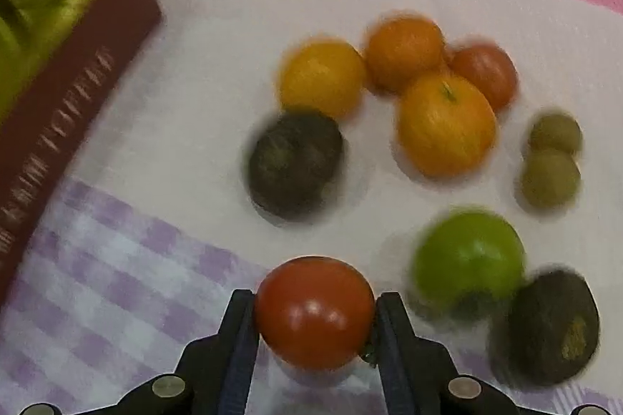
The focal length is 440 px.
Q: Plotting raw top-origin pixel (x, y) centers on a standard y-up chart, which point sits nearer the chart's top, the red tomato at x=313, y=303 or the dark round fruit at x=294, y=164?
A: the red tomato
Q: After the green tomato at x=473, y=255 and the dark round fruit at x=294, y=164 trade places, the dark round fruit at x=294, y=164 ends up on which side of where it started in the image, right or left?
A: right
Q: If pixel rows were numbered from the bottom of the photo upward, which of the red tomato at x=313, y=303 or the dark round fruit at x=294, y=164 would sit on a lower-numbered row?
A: the red tomato
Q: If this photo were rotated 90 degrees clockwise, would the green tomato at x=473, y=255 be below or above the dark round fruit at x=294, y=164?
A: below
